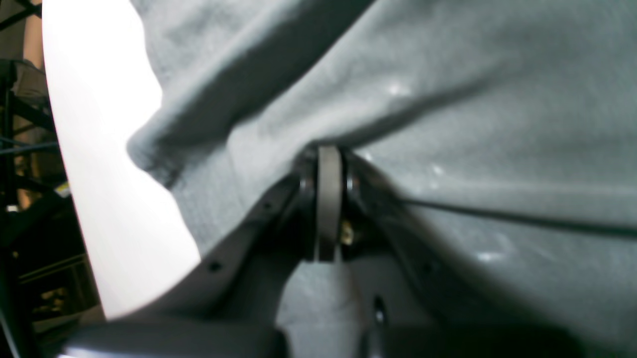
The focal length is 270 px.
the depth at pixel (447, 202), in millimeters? 98 millimeters, roughly.
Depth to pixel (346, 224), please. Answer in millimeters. Around 104 millimeters.
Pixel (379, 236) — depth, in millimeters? About 81 millimeters.
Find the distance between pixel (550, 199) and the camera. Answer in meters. Maybe 0.086 meters.
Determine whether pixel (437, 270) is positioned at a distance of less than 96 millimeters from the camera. Yes
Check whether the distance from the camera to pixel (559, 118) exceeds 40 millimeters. Yes
